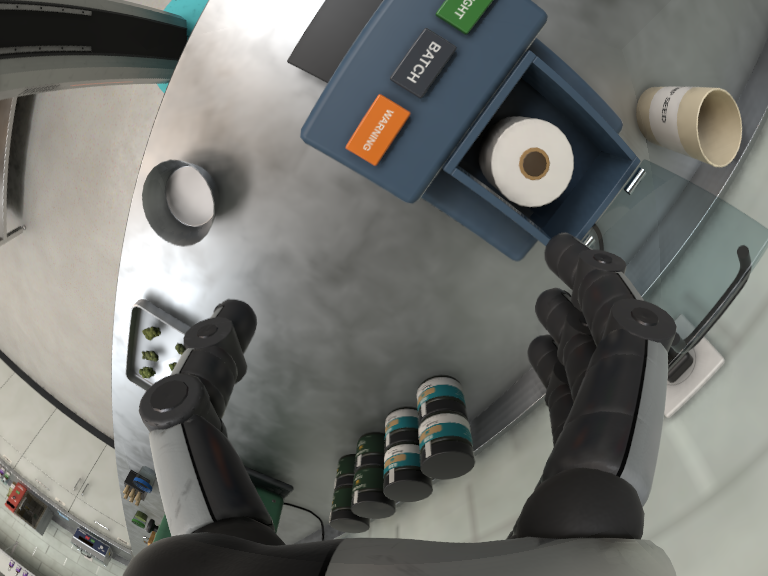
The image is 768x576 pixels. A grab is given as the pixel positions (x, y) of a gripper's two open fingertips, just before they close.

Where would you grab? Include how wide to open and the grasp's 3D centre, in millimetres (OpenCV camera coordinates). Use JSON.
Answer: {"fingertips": [[146, 318], [163, 338]], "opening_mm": 42, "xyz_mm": [-356, 63, 466]}

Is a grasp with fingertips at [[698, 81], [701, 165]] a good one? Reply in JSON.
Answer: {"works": true}

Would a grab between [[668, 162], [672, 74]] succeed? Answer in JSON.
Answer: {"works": false, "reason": "slips"}

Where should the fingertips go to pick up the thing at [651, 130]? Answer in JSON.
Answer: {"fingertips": [[697, 165], [701, 82]]}

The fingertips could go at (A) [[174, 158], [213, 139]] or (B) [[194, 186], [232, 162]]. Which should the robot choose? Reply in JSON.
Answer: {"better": "B", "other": "misses"}

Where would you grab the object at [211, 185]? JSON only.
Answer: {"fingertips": [[205, 185], [226, 173]]}

